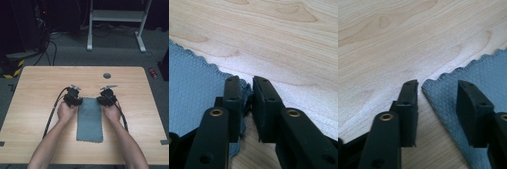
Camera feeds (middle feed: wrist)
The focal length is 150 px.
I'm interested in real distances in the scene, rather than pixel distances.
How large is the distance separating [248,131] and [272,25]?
97 mm

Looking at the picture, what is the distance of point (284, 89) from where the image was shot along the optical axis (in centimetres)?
11.8

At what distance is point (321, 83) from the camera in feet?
0.40

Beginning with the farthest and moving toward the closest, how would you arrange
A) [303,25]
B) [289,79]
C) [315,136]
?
[303,25], [289,79], [315,136]

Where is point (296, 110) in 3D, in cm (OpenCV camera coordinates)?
(1.9, 1.2, 7.2)

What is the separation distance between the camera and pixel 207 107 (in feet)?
0.35

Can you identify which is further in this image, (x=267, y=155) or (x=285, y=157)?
(x=267, y=155)

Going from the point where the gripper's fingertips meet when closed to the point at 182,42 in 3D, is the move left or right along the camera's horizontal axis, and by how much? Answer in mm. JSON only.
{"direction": "left", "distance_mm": 61}

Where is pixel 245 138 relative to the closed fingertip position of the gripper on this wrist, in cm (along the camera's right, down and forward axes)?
(0.0, 3.0, -0.9)

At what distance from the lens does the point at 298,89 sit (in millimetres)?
118

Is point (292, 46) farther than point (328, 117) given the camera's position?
Yes

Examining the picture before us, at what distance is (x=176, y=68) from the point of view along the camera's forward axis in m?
0.12

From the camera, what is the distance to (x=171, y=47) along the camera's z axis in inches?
5.00

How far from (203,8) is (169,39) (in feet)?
0.16

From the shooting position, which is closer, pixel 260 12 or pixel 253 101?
pixel 253 101

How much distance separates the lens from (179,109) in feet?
0.36

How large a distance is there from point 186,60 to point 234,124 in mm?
82

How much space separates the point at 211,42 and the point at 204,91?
0.05m

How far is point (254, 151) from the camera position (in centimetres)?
10.0

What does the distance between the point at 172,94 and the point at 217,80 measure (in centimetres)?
4.0

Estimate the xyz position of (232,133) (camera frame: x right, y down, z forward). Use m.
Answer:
(-0.010, 0.023, 0.071)

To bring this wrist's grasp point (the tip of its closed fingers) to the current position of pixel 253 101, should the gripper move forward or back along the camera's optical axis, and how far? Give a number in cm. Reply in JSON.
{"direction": "back", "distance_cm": 2.0}

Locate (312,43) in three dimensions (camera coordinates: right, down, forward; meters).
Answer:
(0.049, -0.035, 0.136)

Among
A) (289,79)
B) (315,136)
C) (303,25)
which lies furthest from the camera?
(303,25)

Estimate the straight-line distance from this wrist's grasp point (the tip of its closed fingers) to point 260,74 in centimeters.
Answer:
2.1

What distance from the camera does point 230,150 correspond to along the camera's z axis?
0.319ft
